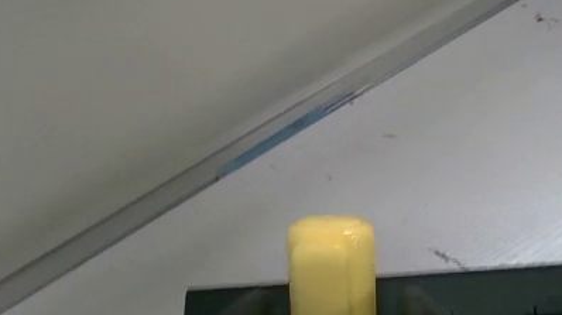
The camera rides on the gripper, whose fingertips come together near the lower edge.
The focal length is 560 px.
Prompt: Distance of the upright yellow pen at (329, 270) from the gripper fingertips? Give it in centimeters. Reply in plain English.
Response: approx 1.5 centimetres

